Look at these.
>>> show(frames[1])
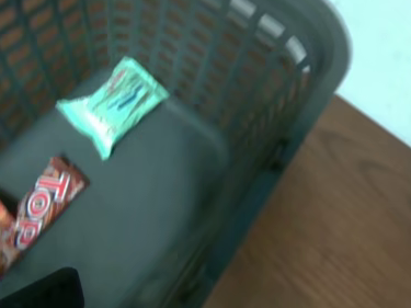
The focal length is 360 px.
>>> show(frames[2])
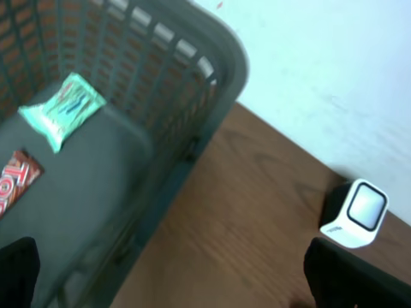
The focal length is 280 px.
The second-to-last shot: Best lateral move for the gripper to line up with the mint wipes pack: left.
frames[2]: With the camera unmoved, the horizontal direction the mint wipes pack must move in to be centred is right.
